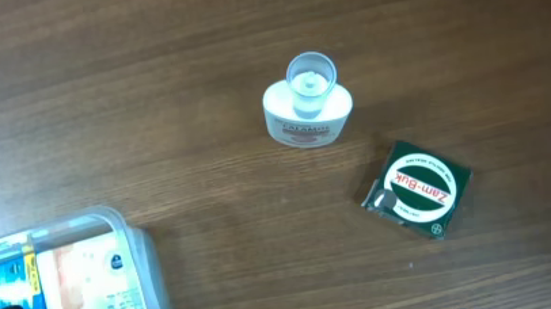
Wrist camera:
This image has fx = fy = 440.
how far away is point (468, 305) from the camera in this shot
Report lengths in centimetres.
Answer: 37.0 centimetres
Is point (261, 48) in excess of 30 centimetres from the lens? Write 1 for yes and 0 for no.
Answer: 1
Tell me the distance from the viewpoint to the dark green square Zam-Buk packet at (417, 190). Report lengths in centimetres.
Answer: 36.3 centimetres
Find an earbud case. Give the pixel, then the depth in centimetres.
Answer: not in frame
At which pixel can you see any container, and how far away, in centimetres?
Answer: (141, 263), 36.1 centimetres
